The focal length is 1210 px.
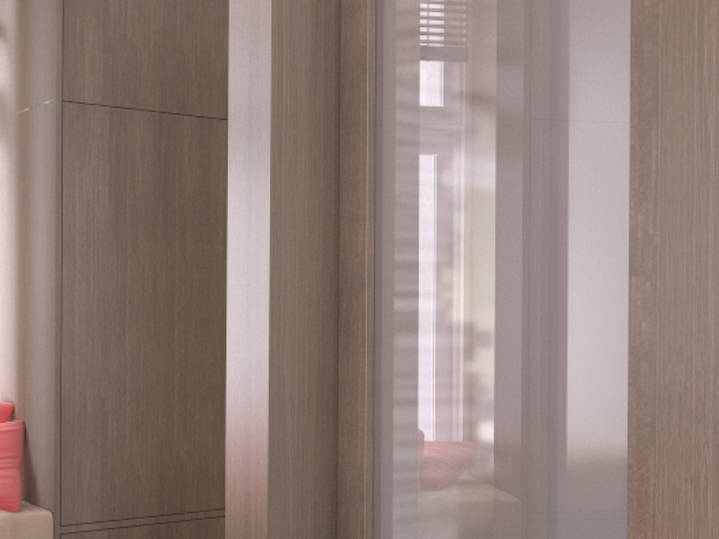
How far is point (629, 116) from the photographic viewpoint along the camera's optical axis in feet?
3.84

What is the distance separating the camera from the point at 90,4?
151 inches

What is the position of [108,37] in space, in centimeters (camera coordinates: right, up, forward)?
(-80, 73, 386)

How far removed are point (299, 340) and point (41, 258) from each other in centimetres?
225

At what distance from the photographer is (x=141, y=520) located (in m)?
3.88

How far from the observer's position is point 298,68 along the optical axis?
1.77 metres

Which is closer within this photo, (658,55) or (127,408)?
(658,55)

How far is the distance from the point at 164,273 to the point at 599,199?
2.88 m

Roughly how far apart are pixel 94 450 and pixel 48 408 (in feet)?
0.65

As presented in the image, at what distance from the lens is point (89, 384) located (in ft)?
12.4

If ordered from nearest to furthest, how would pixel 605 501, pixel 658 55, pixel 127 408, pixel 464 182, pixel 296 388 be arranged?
pixel 658 55 → pixel 605 501 → pixel 464 182 → pixel 296 388 → pixel 127 408

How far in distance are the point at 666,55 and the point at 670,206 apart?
0.13m

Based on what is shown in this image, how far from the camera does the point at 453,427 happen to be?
1476 millimetres

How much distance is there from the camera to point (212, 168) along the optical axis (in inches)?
160

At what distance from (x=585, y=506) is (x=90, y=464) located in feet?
9.20

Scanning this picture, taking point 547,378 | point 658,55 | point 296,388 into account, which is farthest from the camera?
point 296,388

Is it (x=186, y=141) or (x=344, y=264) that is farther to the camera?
(x=186, y=141)

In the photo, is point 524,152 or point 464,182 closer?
point 524,152

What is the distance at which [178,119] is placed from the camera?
4.00m

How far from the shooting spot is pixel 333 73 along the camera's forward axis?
1792 millimetres

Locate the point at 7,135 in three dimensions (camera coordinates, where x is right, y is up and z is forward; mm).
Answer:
(-1180, 447, 4067)

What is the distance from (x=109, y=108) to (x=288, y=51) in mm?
2211

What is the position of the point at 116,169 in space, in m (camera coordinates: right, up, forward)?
(-0.77, 0.32, 3.86)
